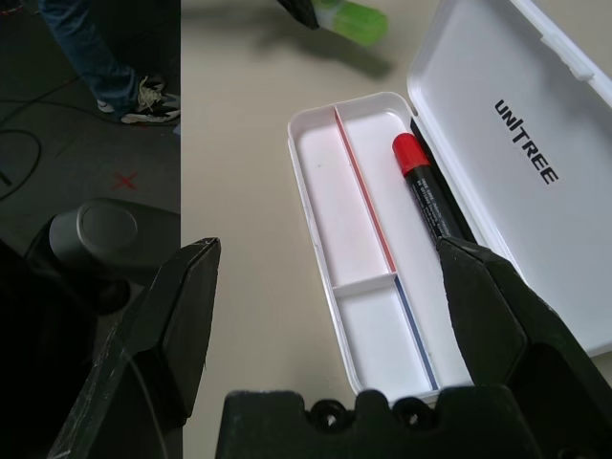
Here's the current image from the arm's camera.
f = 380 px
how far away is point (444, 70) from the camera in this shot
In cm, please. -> 23.4 cm
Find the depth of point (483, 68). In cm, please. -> 20.2 cm
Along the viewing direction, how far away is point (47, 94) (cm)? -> 154.8 cm
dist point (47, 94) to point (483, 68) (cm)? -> 183.2 cm
